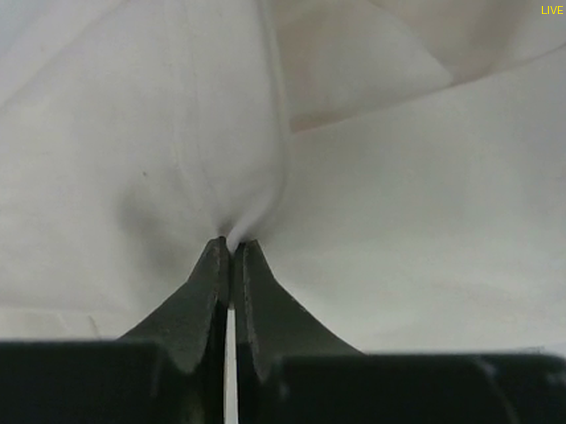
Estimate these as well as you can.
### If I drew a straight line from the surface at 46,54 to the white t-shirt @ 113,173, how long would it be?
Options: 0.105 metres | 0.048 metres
0.048 metres

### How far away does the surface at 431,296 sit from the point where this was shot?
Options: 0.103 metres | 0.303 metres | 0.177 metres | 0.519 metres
0.177 metres

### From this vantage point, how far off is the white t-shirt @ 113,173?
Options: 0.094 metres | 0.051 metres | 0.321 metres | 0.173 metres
0.173 metres

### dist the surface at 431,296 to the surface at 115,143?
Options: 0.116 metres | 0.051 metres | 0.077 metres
0.116 metres

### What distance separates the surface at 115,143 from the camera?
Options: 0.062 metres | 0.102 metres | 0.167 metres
0.167 metres

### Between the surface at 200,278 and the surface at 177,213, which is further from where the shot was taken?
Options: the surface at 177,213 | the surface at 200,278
the surface at 177,213

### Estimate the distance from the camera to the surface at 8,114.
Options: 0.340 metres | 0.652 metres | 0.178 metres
0.178 metres

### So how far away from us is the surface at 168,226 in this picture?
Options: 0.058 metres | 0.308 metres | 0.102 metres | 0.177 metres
0.177 metres

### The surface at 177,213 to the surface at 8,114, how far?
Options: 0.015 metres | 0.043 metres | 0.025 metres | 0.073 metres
0.073 metres

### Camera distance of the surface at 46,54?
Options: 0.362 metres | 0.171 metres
0.171 metres

